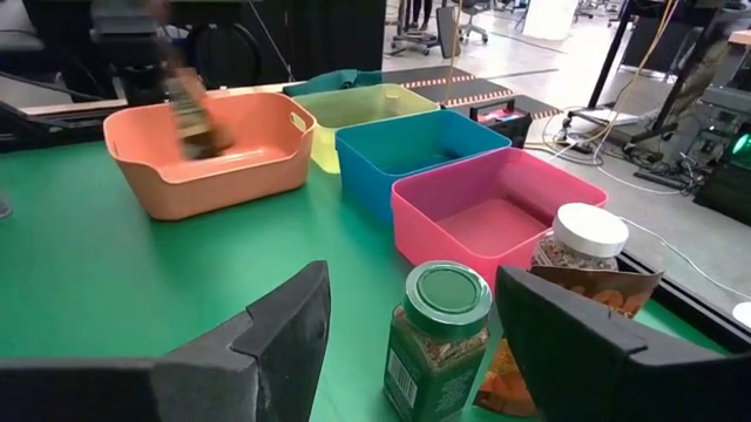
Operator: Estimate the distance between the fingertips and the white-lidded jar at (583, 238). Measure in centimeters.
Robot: 17.8
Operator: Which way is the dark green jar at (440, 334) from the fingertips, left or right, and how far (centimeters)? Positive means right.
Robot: +1.8
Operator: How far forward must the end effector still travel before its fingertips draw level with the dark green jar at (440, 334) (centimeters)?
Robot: 5.7
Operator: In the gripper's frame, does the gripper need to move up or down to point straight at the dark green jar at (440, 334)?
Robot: down
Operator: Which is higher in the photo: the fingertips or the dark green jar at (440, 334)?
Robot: the fingertips
